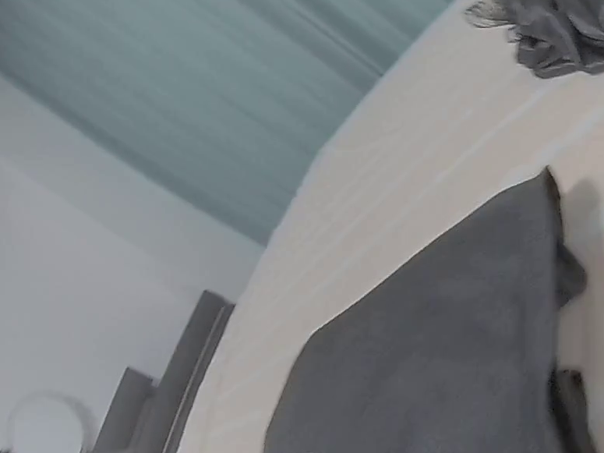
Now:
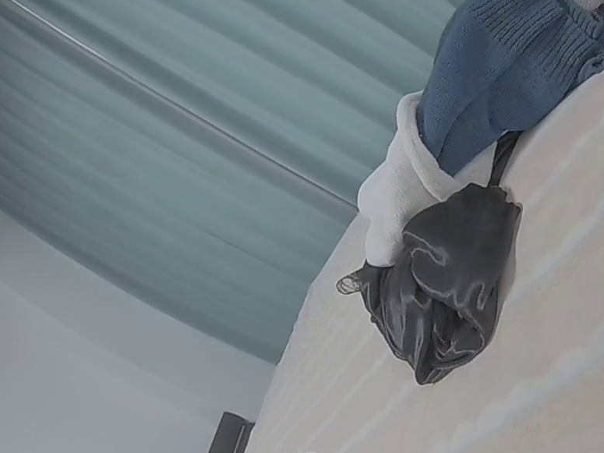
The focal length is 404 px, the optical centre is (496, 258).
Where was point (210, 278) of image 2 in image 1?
[206, 145]
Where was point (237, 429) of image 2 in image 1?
[215, 311]
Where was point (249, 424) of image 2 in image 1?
[230, 305]
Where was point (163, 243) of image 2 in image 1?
[159, 102]
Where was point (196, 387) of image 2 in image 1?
[179, 263]
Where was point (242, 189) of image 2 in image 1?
[257, 43]
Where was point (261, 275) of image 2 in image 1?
[262, 145]
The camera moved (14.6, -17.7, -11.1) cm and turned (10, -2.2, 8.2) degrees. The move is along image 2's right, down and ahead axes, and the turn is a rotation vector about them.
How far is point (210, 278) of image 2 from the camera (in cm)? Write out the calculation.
In image 1: (206, 145)
Lens distortion: too large to triangulate
Depth by eye: about 214.3 cm
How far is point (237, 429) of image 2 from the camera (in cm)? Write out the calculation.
In image 1: (215, 311)
Lens distortion: too large to triangulate
Depth by eye: about 226.6 cm
